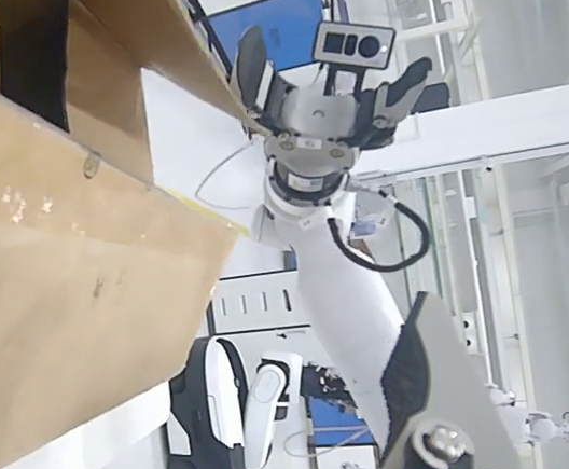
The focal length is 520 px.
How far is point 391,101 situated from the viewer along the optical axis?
1.254 ft

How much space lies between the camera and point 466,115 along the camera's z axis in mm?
5497

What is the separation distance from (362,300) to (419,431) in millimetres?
465

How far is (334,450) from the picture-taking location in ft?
18.274

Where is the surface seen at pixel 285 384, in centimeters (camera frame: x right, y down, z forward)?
(0.7, 68.4, 237.6)

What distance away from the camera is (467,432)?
0.093 m

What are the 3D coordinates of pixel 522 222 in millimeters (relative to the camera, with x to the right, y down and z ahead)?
(2609, -114, 6503)

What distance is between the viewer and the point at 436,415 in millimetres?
94

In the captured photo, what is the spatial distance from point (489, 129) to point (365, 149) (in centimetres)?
537.5

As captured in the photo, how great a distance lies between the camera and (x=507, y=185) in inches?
258.19

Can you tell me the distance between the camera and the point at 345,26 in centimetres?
45.7

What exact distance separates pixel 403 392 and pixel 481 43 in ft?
21.616

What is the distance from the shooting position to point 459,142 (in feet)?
18.173

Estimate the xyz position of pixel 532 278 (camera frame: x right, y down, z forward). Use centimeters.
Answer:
(272.1, 51.4, 644.7)

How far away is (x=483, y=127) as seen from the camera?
5426mm
